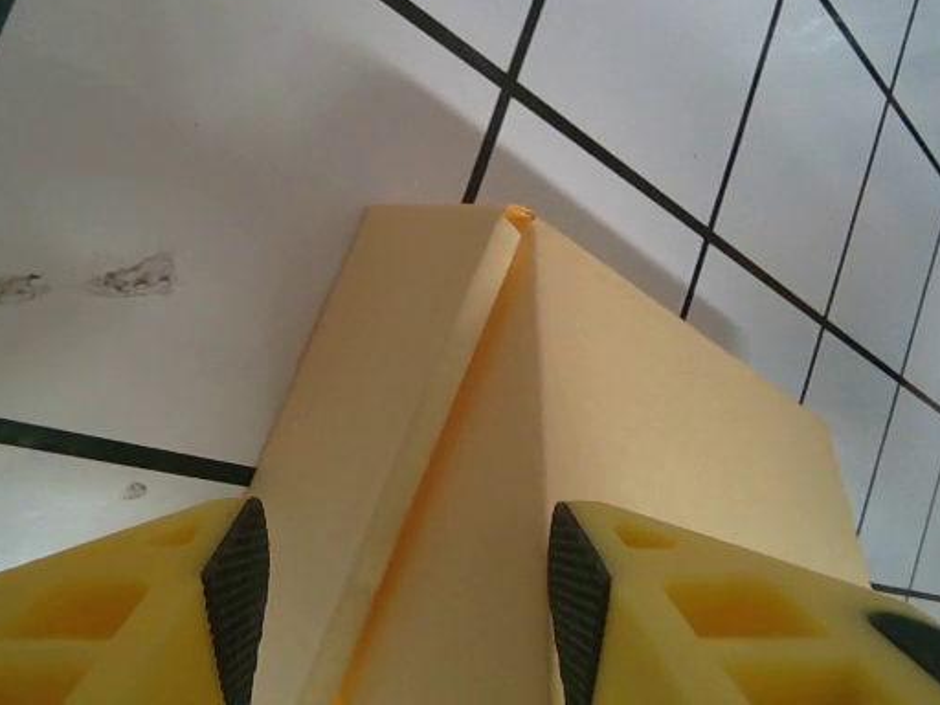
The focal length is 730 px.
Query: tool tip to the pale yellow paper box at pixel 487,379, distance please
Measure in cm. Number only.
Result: 2.9
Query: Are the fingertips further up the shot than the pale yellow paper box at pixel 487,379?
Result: no
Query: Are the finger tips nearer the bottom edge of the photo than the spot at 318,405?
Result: yes
